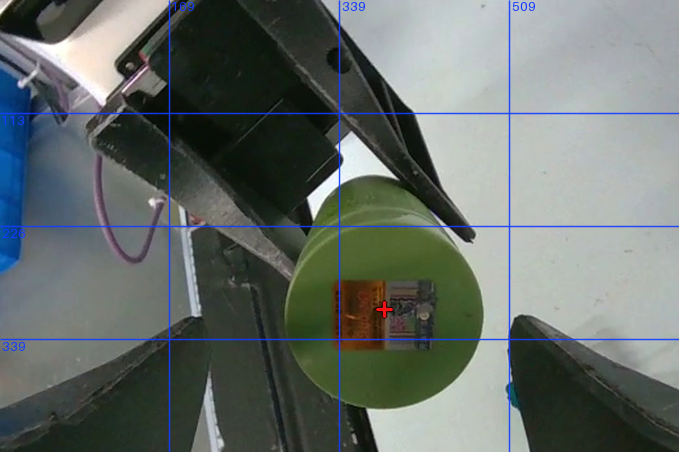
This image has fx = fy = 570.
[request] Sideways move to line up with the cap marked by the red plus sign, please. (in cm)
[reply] It comes to 0.6 centimeters right.
